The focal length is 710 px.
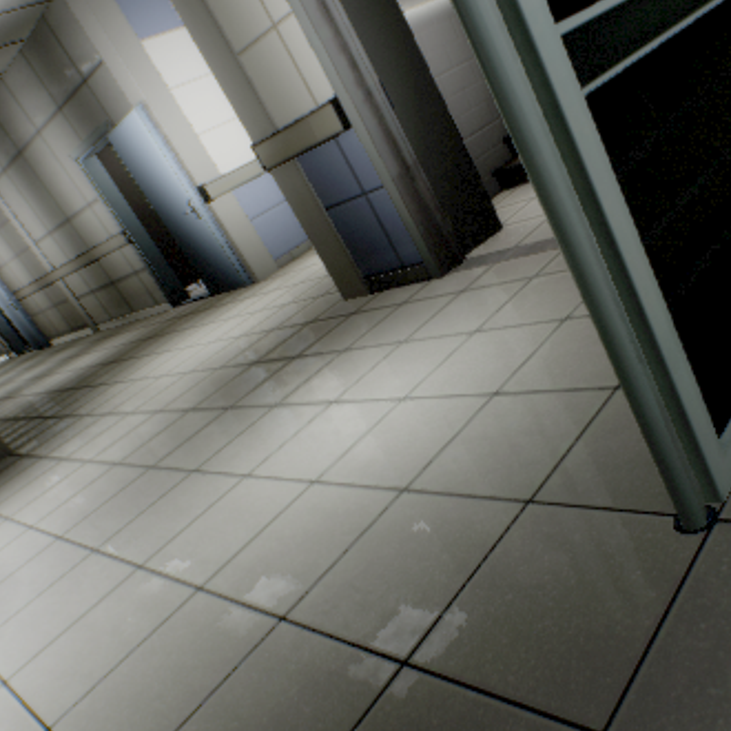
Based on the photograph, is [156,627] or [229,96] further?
[229,96]

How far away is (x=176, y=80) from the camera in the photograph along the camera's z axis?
7760 mm

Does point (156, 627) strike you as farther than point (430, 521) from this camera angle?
Yes

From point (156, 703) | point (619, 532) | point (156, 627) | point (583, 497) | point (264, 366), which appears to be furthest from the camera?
point (264, 366)

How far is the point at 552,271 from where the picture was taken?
3.25m

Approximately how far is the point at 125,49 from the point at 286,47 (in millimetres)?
4124

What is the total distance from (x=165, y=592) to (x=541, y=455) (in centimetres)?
131

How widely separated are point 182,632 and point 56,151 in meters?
8.91

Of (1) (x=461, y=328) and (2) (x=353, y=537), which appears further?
(1) (x=461, y=328)

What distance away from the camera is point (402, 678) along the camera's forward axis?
1.45 m

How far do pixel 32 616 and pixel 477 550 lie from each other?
192cm

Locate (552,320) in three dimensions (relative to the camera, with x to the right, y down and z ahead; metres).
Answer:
(0.75, -0.18, 2.72)

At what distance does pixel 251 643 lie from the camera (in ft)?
6.13

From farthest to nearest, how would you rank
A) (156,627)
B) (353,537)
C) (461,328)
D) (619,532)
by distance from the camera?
(461,328)
(156,627)
(353,537)
(619,532)

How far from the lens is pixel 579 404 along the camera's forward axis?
6.66 feet

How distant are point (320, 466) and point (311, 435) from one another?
1.15 feet

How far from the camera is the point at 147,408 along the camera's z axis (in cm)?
510

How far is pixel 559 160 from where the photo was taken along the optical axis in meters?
1.14

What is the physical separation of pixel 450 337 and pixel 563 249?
2.01 meters

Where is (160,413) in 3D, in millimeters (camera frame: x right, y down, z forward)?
(-1248, 304, 4775)

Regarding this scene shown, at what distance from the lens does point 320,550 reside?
2.10m

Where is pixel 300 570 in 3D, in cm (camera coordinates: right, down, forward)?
(-17, 58, 206)

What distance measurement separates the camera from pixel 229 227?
26.1ft
